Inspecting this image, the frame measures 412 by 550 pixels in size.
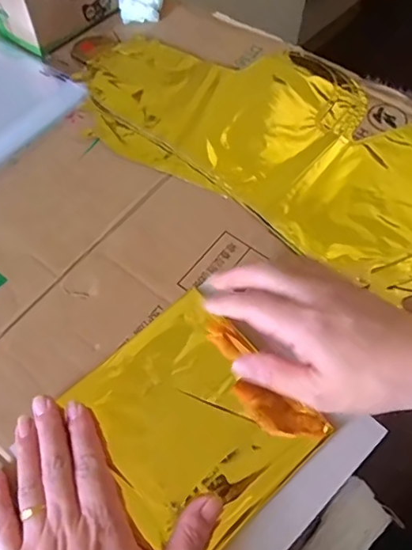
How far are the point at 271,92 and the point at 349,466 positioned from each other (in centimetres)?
33.7

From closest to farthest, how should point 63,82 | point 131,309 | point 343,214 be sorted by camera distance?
point 131,309
point 343,214
point 63,82

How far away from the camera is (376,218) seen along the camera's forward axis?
438mm

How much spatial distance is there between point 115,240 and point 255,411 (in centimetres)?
17.6

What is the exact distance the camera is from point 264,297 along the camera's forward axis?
1.054 feet

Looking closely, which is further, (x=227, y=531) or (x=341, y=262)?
(x=341, y=262)

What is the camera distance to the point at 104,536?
279 mm

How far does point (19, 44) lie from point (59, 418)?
0.433 meters

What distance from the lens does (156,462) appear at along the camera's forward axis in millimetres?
329

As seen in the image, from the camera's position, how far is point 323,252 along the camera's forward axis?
0.419m

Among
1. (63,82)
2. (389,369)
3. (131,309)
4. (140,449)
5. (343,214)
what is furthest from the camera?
(63,82)

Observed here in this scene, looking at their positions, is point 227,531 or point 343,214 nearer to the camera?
point 227,531

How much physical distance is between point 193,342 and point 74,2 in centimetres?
41.0

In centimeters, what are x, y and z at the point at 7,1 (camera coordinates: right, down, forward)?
(-20.6, -28.4, 50.8)

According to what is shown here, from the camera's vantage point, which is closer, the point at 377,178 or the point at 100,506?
the point at 100,506

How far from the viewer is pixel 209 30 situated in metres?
0.581

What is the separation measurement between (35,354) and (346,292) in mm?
223

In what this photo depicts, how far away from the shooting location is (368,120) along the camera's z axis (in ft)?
1.632

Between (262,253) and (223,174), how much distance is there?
0.283 ft

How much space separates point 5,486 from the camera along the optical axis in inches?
12.43

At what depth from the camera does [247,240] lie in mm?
422

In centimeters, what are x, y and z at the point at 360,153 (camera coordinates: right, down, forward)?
(14.2, -11.2, 47.2)

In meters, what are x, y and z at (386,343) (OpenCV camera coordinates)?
(0.101, 0.039, 0.292)
